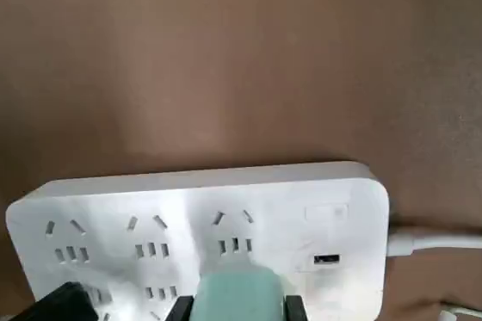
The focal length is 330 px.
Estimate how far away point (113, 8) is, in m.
0.15
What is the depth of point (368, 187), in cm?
15.0
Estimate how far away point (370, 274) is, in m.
0.17
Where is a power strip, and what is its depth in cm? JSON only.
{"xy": [199, 233], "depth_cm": 15.8}
